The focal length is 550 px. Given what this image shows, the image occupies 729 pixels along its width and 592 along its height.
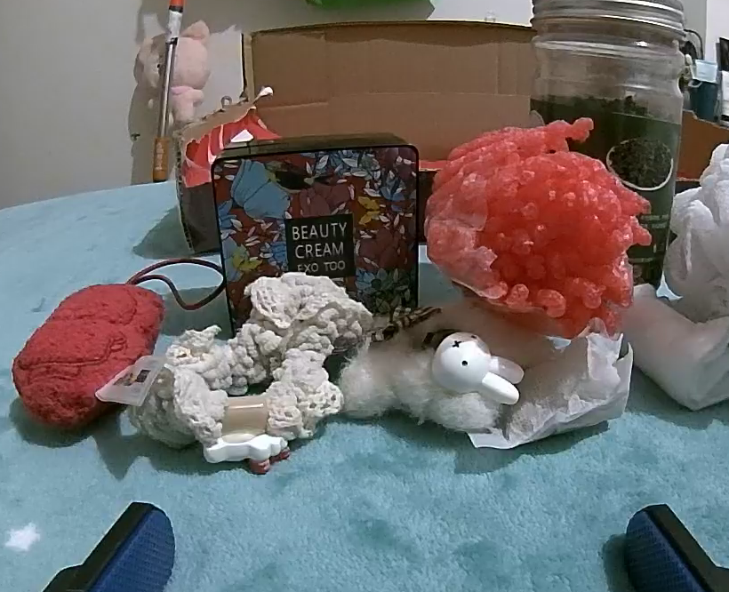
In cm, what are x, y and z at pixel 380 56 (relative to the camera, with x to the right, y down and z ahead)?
(1.3, -22.6, 48.3)

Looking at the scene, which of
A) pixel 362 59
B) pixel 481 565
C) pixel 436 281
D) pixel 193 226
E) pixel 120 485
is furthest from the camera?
pixel 362 59

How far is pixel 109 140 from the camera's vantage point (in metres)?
1.28

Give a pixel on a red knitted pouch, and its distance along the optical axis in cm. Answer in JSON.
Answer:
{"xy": [85, 357], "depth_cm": 13.6}

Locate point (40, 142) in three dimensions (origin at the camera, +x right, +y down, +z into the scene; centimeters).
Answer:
(-87.6, -43.5, 126.5)

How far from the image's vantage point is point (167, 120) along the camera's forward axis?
1.16 metres

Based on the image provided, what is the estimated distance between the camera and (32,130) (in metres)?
1.25

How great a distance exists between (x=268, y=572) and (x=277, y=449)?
36 millimetres

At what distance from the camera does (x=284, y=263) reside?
0.18 meters

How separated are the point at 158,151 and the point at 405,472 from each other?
1.19 meters

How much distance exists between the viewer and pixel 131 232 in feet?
1.13

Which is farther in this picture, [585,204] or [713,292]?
[713,292]

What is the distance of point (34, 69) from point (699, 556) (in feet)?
5.25

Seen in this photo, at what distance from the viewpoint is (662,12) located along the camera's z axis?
144 millimetres

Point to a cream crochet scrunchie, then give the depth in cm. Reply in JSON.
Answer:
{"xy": [259, 366], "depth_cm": 15.6}

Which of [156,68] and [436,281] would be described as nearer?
[436,281]

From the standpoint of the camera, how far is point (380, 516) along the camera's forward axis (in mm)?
112

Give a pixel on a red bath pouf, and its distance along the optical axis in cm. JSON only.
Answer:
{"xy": [534, 233], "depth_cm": 12.2}

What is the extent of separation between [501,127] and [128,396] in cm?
46.6

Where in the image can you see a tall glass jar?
(610, 91)

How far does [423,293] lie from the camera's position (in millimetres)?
224

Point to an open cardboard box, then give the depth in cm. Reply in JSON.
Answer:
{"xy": [383, 73], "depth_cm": 48.9}
